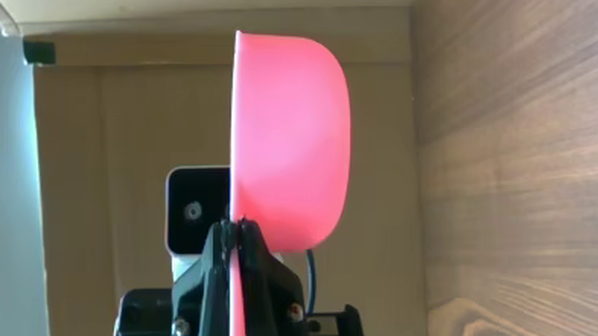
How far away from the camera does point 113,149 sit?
91.3 cm

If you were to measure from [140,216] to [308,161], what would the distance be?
2.764 feet

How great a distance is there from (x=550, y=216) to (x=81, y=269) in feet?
2.533

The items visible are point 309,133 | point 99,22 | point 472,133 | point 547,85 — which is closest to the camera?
point 309,133

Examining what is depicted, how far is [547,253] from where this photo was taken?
0.648 meters

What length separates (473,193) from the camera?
81.5cm

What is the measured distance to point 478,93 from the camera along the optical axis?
2.620 ft

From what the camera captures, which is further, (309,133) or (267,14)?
(267,14)

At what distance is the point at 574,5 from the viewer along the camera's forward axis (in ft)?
1.990

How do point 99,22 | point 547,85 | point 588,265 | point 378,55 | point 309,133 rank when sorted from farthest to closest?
point 378,55 → point 99,22 → point 547,85 → point 588,265 → point 309,133

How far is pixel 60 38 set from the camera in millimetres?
889

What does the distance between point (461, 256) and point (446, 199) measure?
0.103 m

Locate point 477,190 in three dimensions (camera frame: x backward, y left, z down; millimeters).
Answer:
(-805, -269, 37)

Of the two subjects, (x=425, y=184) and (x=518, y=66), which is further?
(x=425, y=184)

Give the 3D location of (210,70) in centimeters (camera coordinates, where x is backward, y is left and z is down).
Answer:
(-94.9, 17.1, -18.6)

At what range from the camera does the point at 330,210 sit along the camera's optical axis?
0.141 meters

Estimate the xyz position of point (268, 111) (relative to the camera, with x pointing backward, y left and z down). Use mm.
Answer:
(-137, 9, -15)

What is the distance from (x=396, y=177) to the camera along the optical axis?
1.003 meters

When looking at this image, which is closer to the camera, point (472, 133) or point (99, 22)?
point (472, 133)

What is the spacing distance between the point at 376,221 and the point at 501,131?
1.054 ft

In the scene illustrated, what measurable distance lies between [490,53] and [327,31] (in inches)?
12.82

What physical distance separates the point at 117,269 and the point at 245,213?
0.860 meters

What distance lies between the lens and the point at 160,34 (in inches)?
36.49
